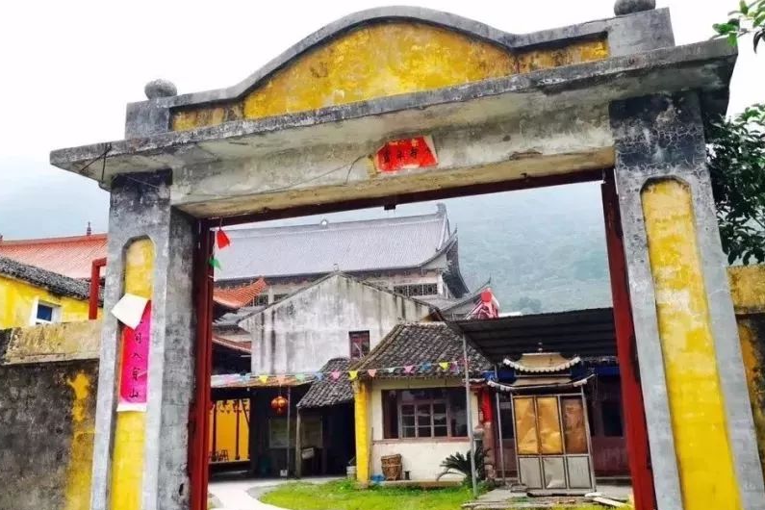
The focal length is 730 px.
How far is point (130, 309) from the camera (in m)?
5.104
